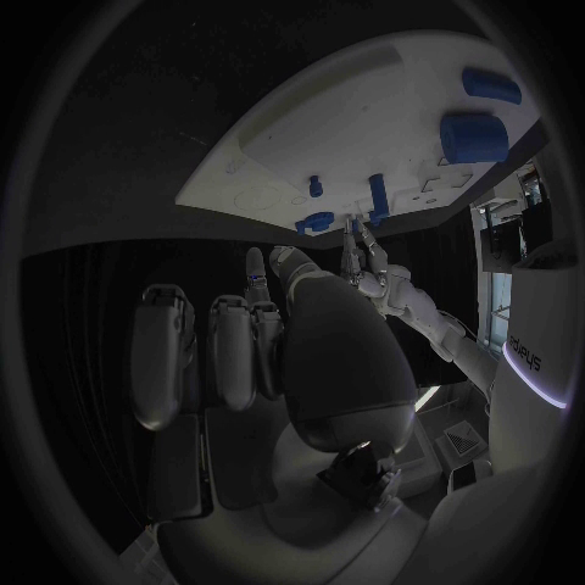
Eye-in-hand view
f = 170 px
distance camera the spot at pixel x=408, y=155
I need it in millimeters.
124 millimeters
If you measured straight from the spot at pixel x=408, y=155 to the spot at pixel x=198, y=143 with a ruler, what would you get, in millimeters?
204 millimeters
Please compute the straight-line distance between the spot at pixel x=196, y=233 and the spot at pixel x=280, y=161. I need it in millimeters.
223 millimeters
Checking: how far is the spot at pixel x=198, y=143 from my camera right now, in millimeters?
97 millimeters
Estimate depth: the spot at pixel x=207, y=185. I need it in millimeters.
143 millimeters
